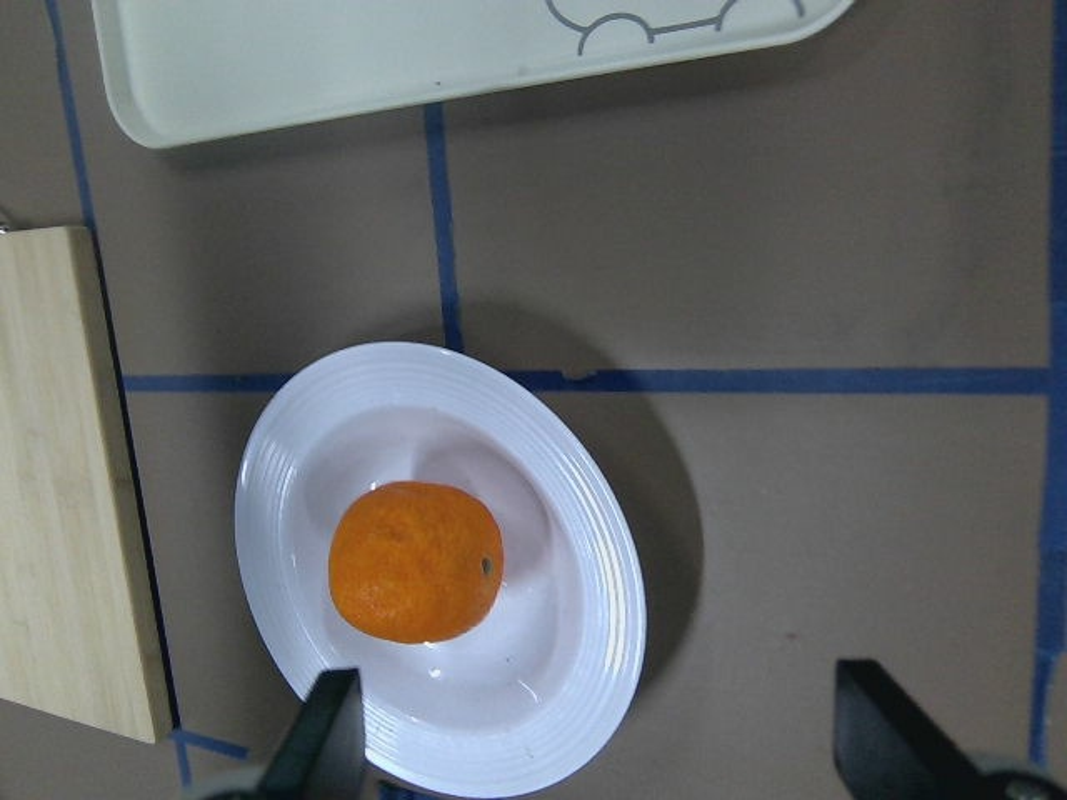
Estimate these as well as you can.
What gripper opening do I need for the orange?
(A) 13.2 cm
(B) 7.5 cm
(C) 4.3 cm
(B) 7.5 cm
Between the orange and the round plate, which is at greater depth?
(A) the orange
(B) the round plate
(B) the round plate
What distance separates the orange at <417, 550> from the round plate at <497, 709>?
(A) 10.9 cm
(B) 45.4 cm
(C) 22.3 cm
(A) 10.9 cm
